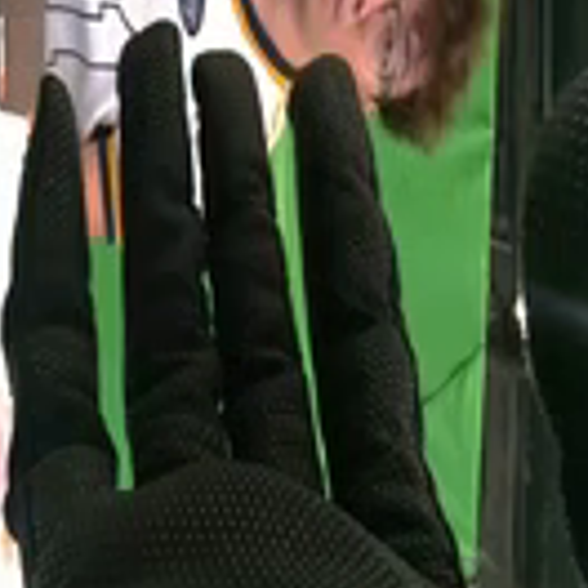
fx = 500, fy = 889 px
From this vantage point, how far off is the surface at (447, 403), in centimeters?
149.8 centimeters
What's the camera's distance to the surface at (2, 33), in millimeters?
356 millimeters
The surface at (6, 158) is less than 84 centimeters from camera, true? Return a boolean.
true
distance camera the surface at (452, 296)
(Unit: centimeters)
148.3 centimeters
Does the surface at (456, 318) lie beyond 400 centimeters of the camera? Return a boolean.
false
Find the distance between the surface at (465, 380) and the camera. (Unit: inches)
59.4 inches
